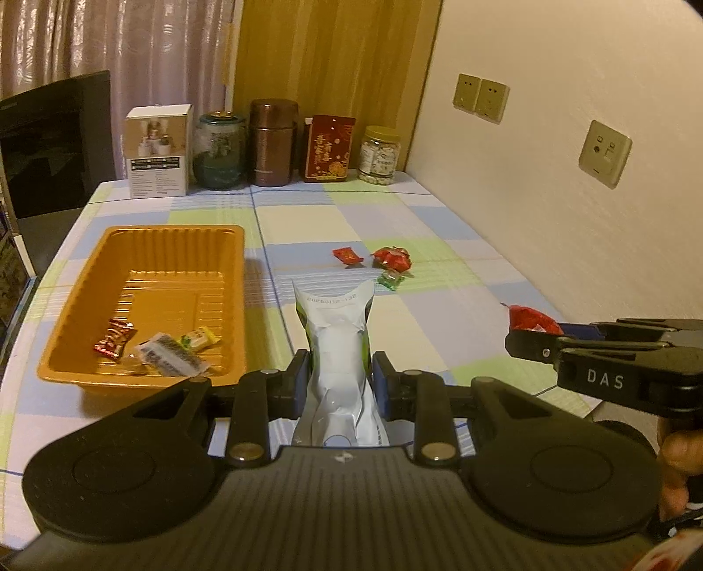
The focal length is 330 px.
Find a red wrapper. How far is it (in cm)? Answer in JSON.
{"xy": [113, 337], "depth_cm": 30.7}
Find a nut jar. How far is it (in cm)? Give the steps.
Location: (380, 155)
Edge pixels: (360, 152), (398, 159)
Apparent size = sqrt((398 - 360)^2 + (159 - 152)^2) = 39 px
True size: about 9.8 cm
Distance = focal length * true size / apparent size = 330 * 9.8 / 39 = 82.9 cm
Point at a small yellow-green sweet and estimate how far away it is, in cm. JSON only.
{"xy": [199, 339], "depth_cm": 34.4}
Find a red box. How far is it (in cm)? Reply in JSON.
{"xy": [328, 148], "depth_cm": 72.9}
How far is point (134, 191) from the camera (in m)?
0.586
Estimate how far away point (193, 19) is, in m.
1.012
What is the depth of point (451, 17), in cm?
62.5
